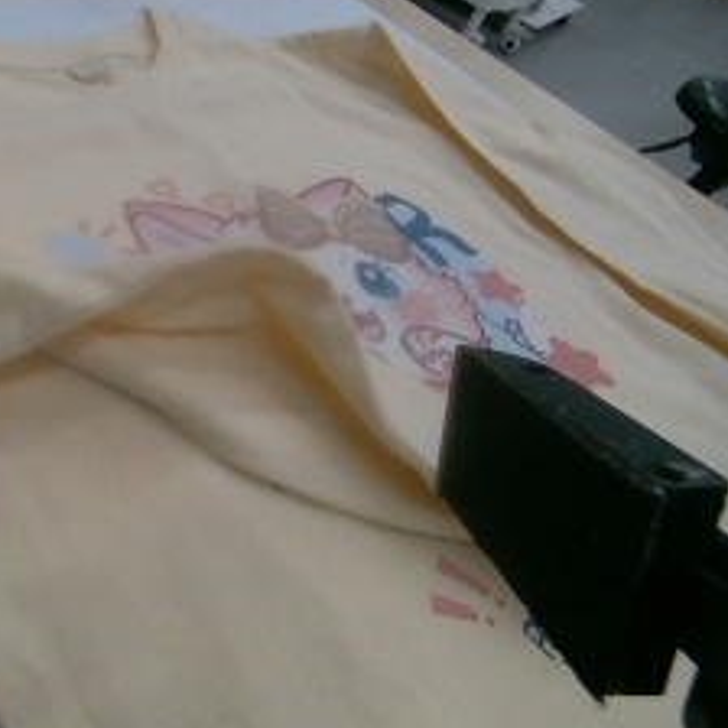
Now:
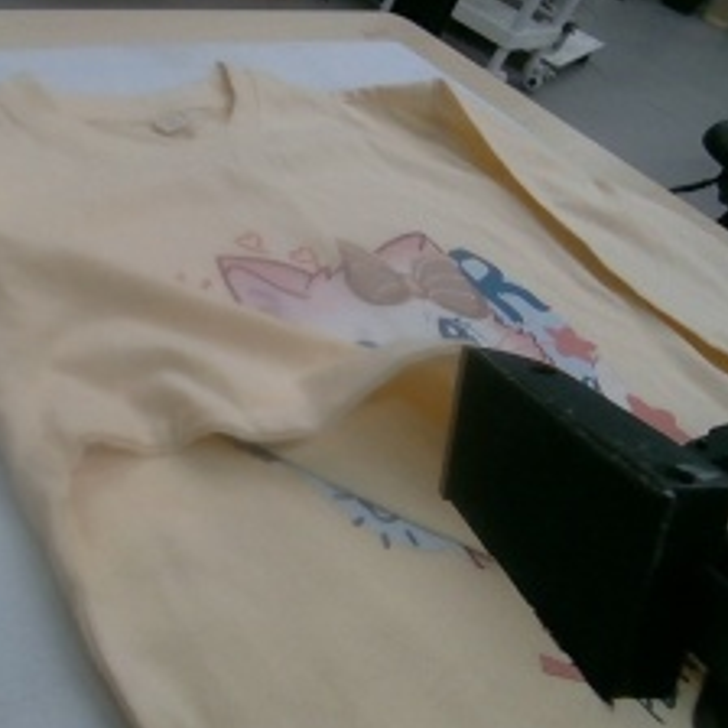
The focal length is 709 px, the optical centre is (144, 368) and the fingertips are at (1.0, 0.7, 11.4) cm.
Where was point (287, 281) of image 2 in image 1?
[197, 227]
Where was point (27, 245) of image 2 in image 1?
out of view
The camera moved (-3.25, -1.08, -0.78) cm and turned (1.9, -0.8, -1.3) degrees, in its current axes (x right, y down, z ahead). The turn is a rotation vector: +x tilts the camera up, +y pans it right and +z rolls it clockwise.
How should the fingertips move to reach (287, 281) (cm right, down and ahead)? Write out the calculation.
Match in image 1: (197, 227)
Lens distortion: small
Corrected for the turn = (197, 227) rotated by (-1.9, 0.8, 1.3) degrees = (210, 252)
Shift in x = 210 - 287 = -77 px
Pixels from centre = 210 - 144 = 66 px
Depth = (focal length * move right - pixels from centre * move ahead) / shift = (709 * (-3.25) - 66 * (-0.78)) / (-77) = (-2304.25 - (-51.48)) / (-77) = -2252.77 / (-77) = 29.3 cm
Right of the camera = (x - centre x) * depth / focal length = (287 - 144) * 29.3 / 709 = 5.9 cm
Down from the camera = (y - centre y) * depth / focal length = (281 - 368) * 29.3 / 709 = -3.6 cm
From the fingertips = (right, down, depth) - fingertips = (5.9, -3.6, 29.3) - (1.0, 0.7, 11.4) = (4.9, -4.3, 17.9) cm
If I closed now, would that point be between the fingertips? no
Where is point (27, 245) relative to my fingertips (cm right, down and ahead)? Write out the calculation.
Match in image 1: out of view, so can't triangulate
Estimated depth: about 24.5 cm
Right of the camera = (x - centre x) * depth / focal length = (27 - 144) * 24.5 / 709 = -4.0 cm
Down from the camera = (y - centre y) * depth / focal length = (245 - 368) * 24.5 / 709 = -4.3 cm
From the fingertips = (right, down, depth) - fingertips = (-4.0, -4.3, 24.5) - (1.0, 0.7, 11.4) = (-5.0, -5.0, 13.1) cm
If I closed now, would that point be between the fingertips? no
